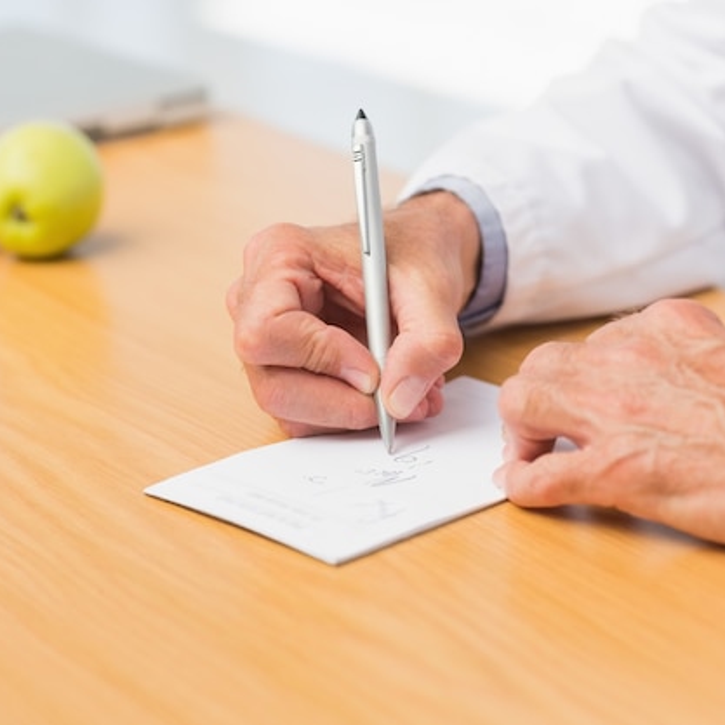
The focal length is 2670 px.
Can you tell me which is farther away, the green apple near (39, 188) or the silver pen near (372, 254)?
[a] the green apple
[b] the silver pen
[a]

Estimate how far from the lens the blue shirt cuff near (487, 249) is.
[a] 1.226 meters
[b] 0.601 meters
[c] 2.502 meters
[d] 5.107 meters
[a]

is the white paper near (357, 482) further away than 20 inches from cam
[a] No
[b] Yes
[b]

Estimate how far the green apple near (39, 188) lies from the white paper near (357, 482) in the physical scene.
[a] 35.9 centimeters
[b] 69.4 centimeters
[a]

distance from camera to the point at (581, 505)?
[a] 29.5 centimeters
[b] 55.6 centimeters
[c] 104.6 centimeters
[c]

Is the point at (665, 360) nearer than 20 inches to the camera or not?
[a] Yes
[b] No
[b]

